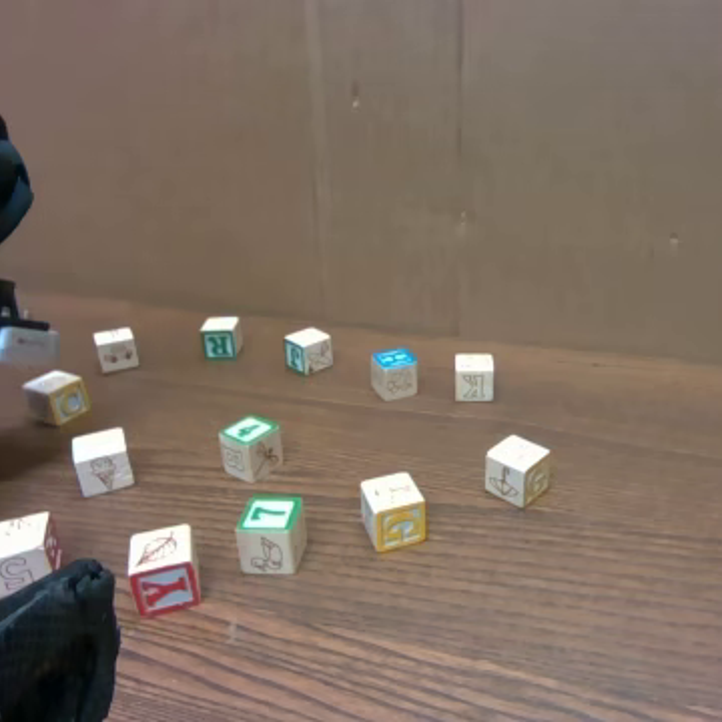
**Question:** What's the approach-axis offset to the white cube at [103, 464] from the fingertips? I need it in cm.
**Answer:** Approximately 27.1 cm.

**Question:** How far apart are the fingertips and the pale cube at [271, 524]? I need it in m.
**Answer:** Approximately 0.273 m.

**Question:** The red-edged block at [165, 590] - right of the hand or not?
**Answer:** No.

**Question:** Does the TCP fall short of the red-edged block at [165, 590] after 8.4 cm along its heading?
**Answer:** Yes.

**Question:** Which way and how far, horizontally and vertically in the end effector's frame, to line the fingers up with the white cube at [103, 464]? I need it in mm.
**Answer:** 224 mm to the left, then 160 mm down.

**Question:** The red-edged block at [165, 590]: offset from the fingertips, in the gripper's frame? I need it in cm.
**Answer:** 14.6 cm to the left, then 16.8 cm down, then 17.2 cm forward.

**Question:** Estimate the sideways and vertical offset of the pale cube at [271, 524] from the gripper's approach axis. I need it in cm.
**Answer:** 9.9 cm to the left, then 15.2 cm down.

